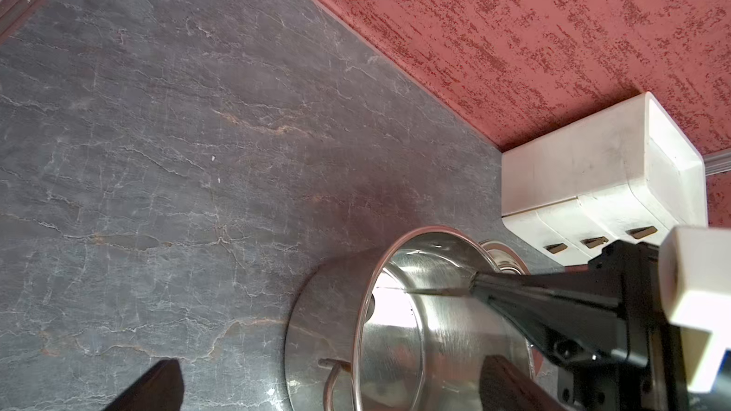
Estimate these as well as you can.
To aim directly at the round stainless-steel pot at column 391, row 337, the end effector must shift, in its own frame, down.
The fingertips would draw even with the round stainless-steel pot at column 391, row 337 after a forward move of 0.272 m.
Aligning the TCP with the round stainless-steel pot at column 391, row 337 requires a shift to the right.
